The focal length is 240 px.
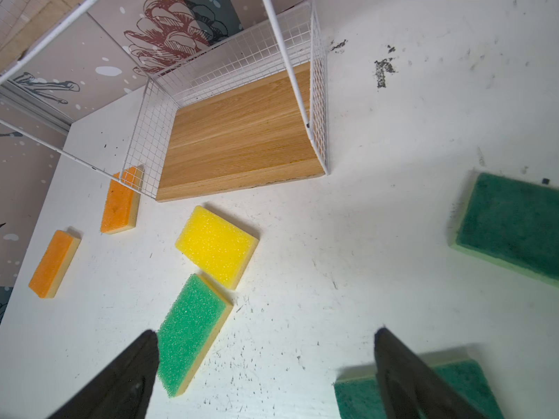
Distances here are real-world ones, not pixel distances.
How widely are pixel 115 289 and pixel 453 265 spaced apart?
0.474 meters

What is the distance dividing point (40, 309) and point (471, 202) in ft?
2.353

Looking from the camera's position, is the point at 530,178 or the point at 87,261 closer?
the point at 530,178

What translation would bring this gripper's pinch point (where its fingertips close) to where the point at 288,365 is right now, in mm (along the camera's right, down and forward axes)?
(15, 107, 159)

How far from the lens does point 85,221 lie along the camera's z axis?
48.3 cm

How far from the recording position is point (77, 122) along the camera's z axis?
2.175ft

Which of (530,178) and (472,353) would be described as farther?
(530,178)

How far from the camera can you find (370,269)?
0.255 metres

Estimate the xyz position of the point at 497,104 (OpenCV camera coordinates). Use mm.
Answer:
(230, -105, 261)

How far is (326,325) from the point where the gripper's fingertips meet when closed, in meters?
0.180

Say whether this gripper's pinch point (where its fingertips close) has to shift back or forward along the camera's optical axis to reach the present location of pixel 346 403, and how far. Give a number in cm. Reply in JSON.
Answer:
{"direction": "forward", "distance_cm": 11.5}

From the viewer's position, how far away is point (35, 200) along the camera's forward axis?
623 mm

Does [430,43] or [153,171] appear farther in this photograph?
[153,171]

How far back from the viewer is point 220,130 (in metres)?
0.391

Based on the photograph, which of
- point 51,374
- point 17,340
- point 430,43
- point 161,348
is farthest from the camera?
point 17,340

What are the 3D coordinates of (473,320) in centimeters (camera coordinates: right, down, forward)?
(16.6, 8.9, 21.4)

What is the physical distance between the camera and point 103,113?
616mm

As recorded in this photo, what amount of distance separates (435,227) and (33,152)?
3.149 ft

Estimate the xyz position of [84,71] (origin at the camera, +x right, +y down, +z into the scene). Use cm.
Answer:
(-50.7, -33.7, 57.6)

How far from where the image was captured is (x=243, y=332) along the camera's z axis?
0.282m

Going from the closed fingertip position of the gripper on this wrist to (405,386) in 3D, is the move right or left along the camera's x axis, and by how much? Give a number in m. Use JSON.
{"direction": "right", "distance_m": 0.046}

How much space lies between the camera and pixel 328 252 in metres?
0.276

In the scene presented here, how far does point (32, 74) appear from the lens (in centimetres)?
57.7

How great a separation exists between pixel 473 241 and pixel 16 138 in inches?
39.10

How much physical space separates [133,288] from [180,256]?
101 mm

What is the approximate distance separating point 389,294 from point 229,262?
18.1 cm

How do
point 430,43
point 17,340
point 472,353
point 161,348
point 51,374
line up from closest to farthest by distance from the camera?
point 472,353 → point 161,348 → point 430,43 → point 51,374 → point 17,340
